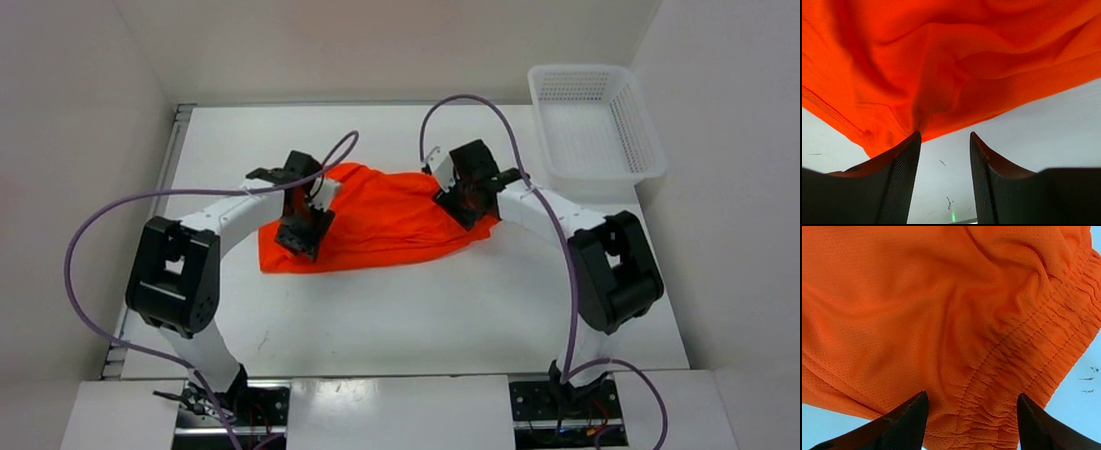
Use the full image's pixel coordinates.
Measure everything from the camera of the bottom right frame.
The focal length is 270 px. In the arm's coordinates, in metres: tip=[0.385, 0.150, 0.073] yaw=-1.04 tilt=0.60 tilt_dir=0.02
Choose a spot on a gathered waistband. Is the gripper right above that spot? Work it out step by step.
Gathered waistband: at (1031, 352)
Spot straight below the gripper: (963, 384)
Error right in the picture ≈ 0.039 m
Error up in the picture ≈ 0.020 m
Picture right, in the arm's axes = (cos(yaw), sin(yaw)) = (cos(-1.04), sin(-1.04)) = (0.506, -0.862)
Picture up, in the arm's axes = (-sin(yaw), cos(yaw)) = (0.862, 0.506)
Move = error right × picture right + error up × picture up = 0.039 × (0.506, -0.862) + 0.020 × (0.862, 0.506) = (0.037, -0.023) m
Target = tip + move = (0.385, 0.150) + (0.037, -0.023) = (0.422, 0.127) m
Length of the move = √(0.037² + (-0.023)²) = 0.044 m
Lined up (within 0.02 m)? 0.044 ≥ 0.02, so no
